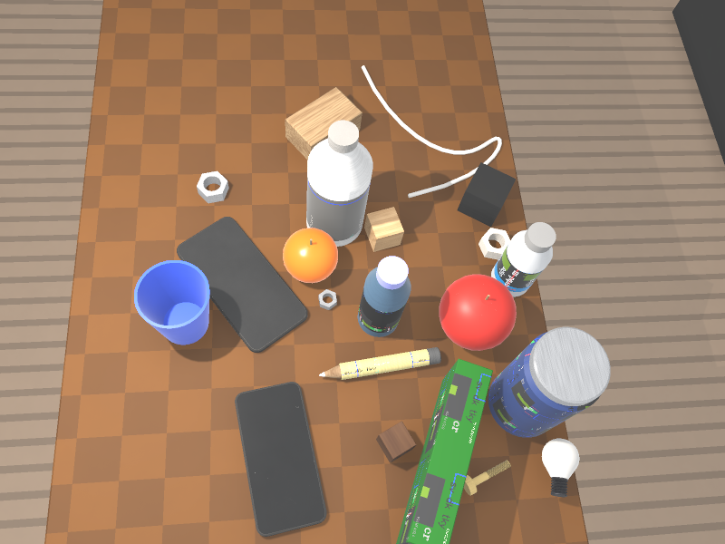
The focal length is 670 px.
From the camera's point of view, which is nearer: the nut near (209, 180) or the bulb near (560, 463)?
The bulb, I think.
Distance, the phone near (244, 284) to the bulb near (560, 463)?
Somewhere around 39.0 cm.
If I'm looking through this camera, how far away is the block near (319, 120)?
It's 82.5 cm away.
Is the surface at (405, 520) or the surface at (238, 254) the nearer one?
Pretty sure it's the surface at (405, 520).
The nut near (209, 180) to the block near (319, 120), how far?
approx 15.3 cm
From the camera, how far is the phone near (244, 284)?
Around 76.2 cm.
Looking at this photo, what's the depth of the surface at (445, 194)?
It's roughly 84.4 cm from the lens.
